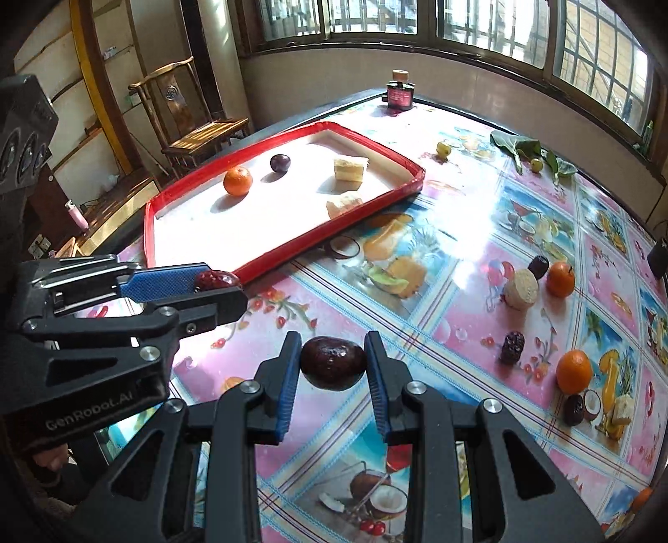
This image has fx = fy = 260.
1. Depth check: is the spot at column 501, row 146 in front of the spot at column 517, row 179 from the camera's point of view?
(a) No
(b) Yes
a
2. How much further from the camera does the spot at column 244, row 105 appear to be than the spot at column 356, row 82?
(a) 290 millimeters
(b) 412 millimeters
b
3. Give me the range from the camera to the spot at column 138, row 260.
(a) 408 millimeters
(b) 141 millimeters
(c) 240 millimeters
c
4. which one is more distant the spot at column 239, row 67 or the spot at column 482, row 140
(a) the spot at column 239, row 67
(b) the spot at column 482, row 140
a
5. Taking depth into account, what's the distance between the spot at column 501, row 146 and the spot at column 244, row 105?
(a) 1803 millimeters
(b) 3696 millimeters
a
